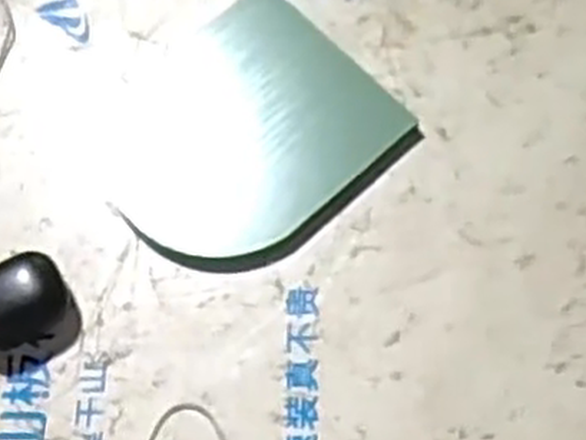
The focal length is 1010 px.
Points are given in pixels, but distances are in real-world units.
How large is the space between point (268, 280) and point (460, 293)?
0.115 metres

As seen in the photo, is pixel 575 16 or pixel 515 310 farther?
pixel 575 16

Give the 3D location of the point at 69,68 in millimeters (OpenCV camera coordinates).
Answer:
(-149, -101, 672)

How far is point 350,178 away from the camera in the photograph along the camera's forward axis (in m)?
0.632

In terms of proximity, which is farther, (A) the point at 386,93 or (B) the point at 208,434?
(A) the point at 386,93

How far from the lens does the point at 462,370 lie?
0.584 metres

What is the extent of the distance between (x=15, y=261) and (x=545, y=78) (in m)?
0.351

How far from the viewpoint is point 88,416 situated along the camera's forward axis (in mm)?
592

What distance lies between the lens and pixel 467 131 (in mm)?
635

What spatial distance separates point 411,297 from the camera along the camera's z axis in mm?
601

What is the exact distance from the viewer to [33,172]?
25.53 inches

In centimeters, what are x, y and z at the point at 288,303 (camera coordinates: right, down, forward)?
(-0.3, 5.0, 60.7)

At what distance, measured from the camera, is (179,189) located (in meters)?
0.636

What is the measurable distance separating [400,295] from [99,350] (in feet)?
0.604

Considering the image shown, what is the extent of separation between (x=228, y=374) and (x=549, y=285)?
19.7 centimetres

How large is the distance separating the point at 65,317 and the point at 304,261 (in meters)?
0.150

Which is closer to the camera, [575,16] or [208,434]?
[208,434]

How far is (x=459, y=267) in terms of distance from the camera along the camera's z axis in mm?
604

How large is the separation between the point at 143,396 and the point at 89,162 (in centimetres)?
15.7

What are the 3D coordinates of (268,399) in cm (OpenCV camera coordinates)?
(-1.4, 10.5, 58.9)

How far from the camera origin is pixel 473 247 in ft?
1.992
